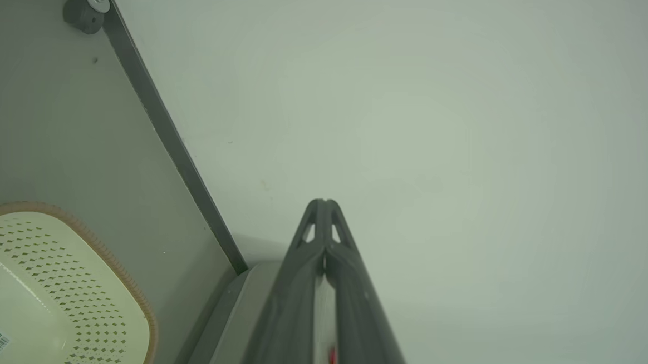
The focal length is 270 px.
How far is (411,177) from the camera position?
0.609 metres

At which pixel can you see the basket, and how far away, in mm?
[47,293], 359 mm

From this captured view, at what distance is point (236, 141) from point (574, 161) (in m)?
0.704

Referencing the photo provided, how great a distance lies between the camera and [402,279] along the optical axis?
2.589 feet

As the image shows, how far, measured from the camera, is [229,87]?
544 millimetres

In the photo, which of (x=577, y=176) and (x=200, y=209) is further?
(x=200, y=209)

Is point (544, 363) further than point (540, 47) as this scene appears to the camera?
Yes

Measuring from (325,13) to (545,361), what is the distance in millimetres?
1270

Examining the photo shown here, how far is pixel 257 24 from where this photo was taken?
475 mm

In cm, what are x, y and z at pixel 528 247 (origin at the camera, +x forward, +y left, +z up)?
(66.3, -50.0, -16.1)

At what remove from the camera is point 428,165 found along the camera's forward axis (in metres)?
0.588

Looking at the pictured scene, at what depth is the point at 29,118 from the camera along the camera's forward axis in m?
0.373

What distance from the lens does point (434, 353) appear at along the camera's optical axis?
98.3 centimetres

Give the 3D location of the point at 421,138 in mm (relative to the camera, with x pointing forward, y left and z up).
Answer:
(557, -198, 90)

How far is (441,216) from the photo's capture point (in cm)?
65.5

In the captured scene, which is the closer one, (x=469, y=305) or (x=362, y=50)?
(x=362, y=50)

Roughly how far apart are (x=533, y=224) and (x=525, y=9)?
459 mm

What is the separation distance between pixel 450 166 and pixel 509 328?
0.635m
